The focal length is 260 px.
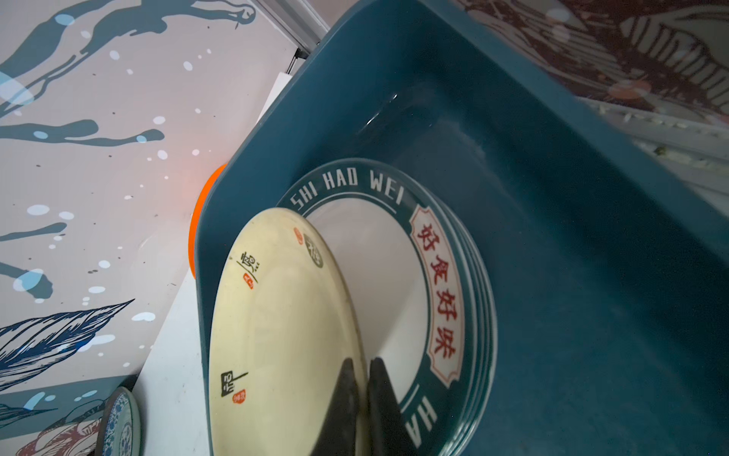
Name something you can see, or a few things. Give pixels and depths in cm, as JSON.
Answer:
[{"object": "cream plate", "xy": [276, 335], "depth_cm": 15.2}]

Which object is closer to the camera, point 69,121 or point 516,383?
point 516,383

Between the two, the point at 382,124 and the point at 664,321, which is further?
the point at 382,124

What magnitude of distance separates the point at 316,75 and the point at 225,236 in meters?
0.155

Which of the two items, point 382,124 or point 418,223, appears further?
point 382,124

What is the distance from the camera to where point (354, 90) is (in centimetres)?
19.5

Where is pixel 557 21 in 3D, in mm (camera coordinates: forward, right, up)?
(139, 106, 103)

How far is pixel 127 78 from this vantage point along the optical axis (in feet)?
0.881

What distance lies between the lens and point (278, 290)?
0.156 m

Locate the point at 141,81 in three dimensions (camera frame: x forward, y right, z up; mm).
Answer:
(277, -240, 145)

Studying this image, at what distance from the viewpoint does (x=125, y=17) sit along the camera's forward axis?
9.76 inches

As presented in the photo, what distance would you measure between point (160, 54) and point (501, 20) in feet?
1.086

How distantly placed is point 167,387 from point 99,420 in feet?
0.678

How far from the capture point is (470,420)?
11.6cm

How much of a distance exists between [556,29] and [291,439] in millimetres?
252

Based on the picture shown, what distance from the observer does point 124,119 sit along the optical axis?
283mm

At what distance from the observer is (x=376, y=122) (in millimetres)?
215

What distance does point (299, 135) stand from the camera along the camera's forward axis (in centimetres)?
21.2
